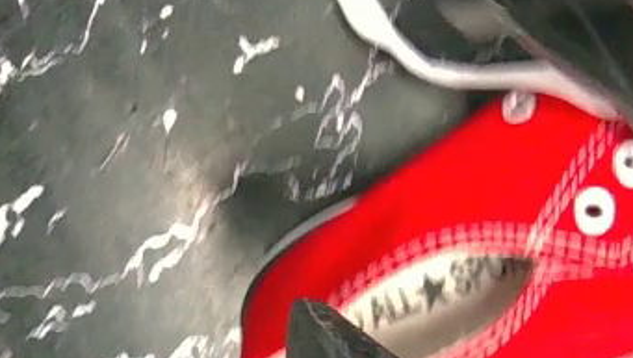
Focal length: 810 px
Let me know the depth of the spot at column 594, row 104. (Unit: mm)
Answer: about 210 mm
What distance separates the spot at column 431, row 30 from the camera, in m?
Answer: about 0.255 m
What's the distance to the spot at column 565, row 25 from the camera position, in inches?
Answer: about 6.5 in
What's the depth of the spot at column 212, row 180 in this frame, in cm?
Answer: about 26.3 cm
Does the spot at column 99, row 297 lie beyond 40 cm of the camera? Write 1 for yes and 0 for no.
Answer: 0
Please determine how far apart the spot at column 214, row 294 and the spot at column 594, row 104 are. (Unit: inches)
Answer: about 5.0 in
